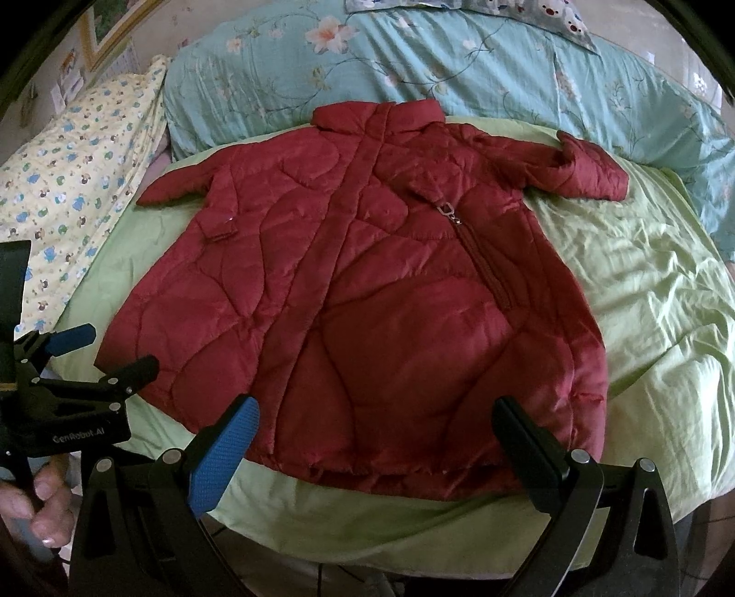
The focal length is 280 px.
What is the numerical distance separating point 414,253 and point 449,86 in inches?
18.69

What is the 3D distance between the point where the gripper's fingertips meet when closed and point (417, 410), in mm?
39

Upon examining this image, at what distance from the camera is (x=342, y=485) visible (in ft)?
0.535

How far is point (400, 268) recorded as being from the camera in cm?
24.7

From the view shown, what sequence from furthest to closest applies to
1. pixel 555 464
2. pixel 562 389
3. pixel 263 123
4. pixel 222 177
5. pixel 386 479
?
pixel 263 123 → pixel 222 177 → pixel 386 479 → pixel 562 389 → pixel 555 464

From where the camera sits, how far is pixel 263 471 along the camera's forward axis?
198 millimetres

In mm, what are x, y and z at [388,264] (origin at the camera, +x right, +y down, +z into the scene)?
(15, -45, 251)

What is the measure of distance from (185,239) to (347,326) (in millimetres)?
298

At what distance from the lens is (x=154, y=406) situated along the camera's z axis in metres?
0.216

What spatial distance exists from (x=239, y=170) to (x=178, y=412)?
37.9 centimetres

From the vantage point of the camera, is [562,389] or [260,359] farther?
[260,359]

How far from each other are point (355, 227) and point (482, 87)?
47.0cm

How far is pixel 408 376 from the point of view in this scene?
0.165 m

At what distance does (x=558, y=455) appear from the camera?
0.066m

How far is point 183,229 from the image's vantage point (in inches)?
16.25

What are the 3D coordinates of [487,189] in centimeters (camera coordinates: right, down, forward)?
(14.4, -15.7, 31.0)

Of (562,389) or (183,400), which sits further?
(183,400)

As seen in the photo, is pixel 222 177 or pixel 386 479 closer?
pixel 386 479

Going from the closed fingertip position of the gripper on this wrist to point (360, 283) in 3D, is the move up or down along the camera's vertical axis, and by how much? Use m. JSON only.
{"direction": "up", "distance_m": 0.064}

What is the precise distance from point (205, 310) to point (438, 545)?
28.3 centimetres

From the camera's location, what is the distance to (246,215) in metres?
0.341

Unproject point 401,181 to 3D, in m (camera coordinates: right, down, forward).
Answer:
(0.038, -0.174, 0.340)

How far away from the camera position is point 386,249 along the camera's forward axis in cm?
26.5

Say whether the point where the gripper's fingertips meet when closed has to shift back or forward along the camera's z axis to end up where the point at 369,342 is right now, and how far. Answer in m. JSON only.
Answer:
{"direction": "forward", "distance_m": 0.060}

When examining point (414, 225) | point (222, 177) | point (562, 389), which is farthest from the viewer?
point (222, 177)

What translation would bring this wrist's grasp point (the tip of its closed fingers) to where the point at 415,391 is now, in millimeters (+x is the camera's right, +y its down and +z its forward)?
(24, 8, 30)

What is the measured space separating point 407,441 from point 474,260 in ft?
0.549
